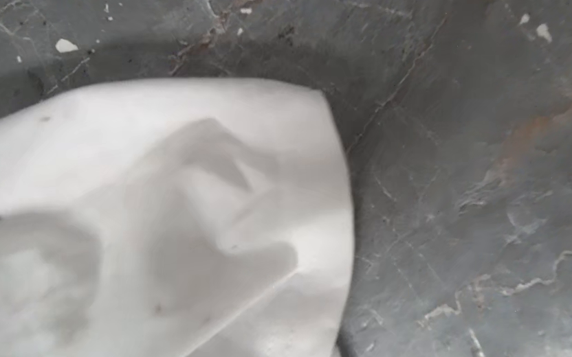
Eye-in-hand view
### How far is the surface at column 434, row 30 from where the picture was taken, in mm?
about 155 mm

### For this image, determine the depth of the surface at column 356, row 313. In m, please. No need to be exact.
about 0.17 m

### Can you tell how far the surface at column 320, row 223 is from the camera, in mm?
about 167 mm

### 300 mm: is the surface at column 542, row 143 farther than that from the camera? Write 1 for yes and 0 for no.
0

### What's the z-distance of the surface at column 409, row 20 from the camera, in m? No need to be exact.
about 0.16 m

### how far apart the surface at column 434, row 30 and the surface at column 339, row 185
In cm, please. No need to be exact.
about 6 cm

